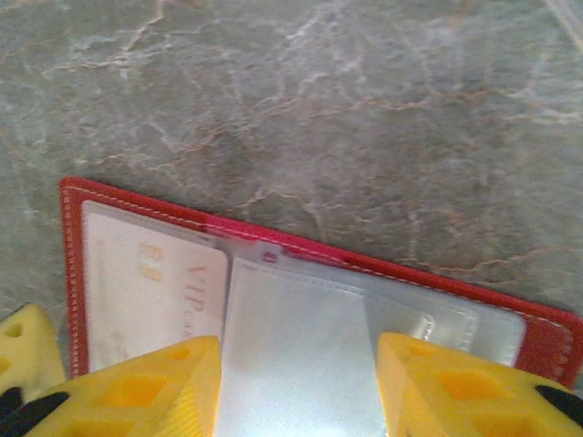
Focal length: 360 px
The range from the camera to the pale credit card is 0.120 meters.
The horizontal and vertical correction to target the pale credit card is 0.047 meters left and 0.002 meters up.
For the fingers to line up with the red card holder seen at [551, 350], the hand should shift 0.061 meters right.
